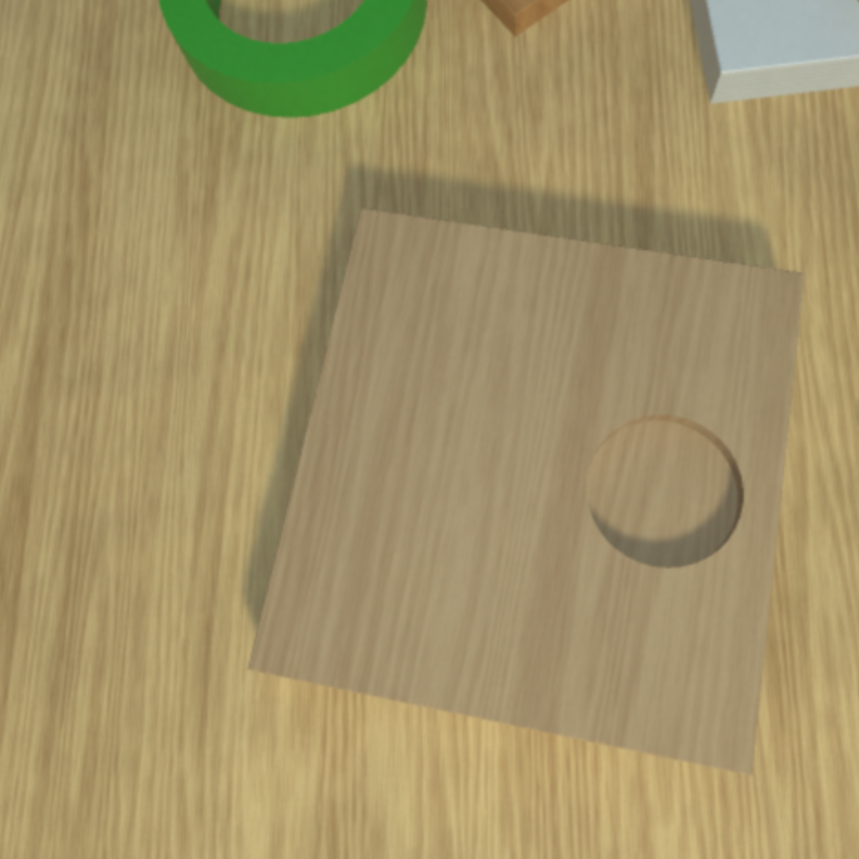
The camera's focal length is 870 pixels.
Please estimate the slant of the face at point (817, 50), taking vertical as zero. 89 deg.
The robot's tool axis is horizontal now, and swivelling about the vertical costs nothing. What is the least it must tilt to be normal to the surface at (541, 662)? 90 deg.
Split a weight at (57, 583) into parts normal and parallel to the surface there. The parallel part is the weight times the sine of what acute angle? 0 deg.
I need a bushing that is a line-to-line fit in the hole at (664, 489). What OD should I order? 2.1 in.
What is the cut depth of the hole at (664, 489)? 0.3 in.
